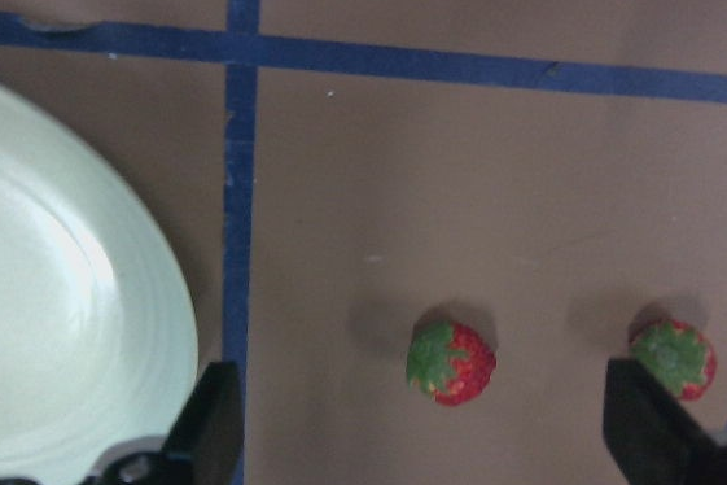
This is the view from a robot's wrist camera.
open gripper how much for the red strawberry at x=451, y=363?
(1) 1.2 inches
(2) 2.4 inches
(1)
